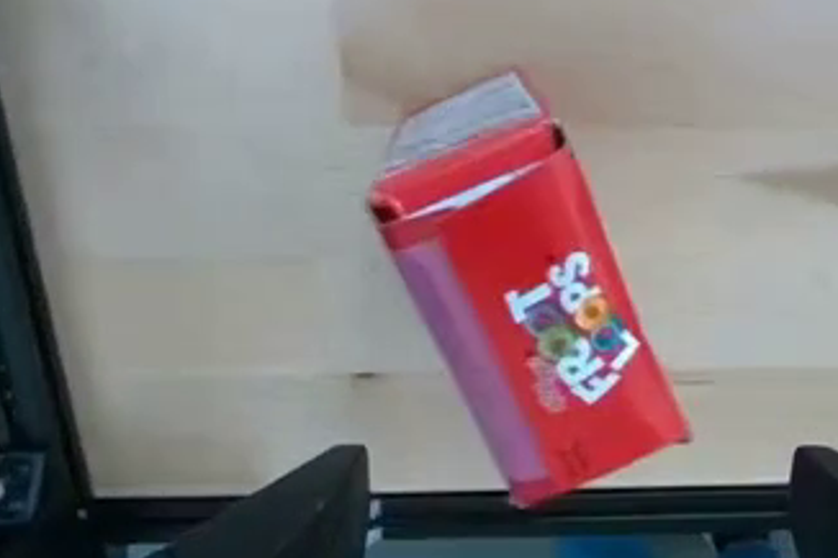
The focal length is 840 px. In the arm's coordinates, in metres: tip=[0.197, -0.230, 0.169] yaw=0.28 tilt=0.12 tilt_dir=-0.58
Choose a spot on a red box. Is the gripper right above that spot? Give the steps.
Red box: at (484, 207)
Going straight down, the gripper lands at: (546, 321)
Offset right in the image ~ -0.011 m
Offset up in the image ~ 0.022 m
Image right, in the arm's axes = (cos(yaw), sin(yaw)) = (cos(0.28), sin(0.28)) = (0.961, 0.276)
Image up, in the arm's axes = (-sin(yaw), cos(yaw)) = (-0.276, 0.961)
Move = offset right * image right + offset up * image up = -0.011 * (0.961, 0.276) + 0.022 * (-0.276, 0.961) = (-0.017, 0.018) m
Target = tip + move = (0.197, -0.230) + (-0.017, 0.018) = (0.180, -0.212) m
Length of the move = sqrt((-0.017)**2 + 0.018**2) = 0.025 m
Lined up (within 0.02 m)? 0.025 >= 0.02, so no
